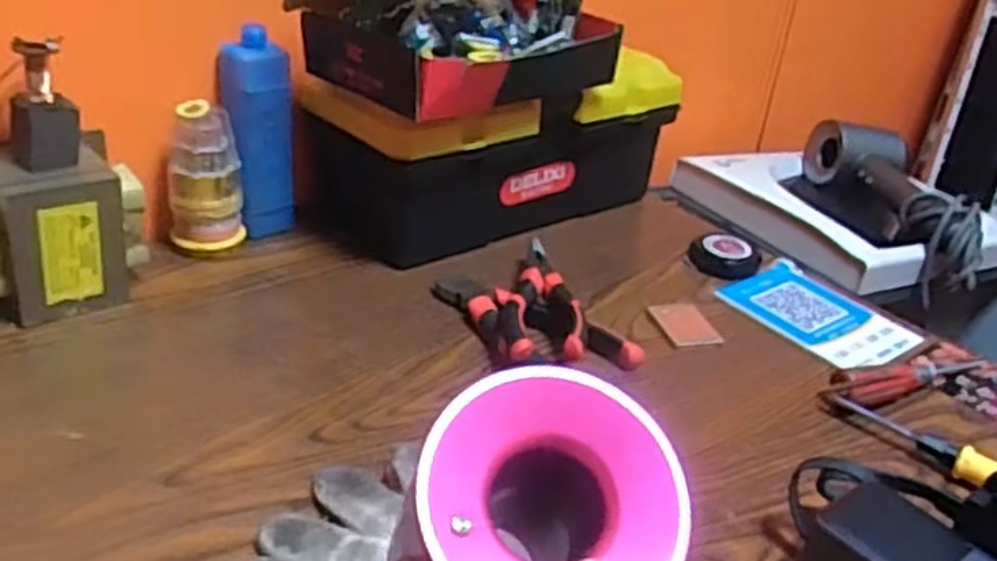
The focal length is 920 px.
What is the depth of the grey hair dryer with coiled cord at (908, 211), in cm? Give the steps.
Endpoints: (820, 122), (975, 286)
True size ≈ 25.1 cm
Size in pixels = √((975 − 820)² + (286 − 122)²) = 226 px
Distance = focal length × true size ÷ size in pixels = 920 × 25.1 ÷ 226 = 102.2 cm
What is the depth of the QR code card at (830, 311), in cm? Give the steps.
Endpoints: (715, 292), (925, 340)
True size ≈ 16.2 cm
Size in pixels = √((925 − 715)² + (340 − 292)²) = 215 px
Distance = focal length × true size ÷ size in pixels = 920 × 16.2 ÷ 215 = 69.3 cm
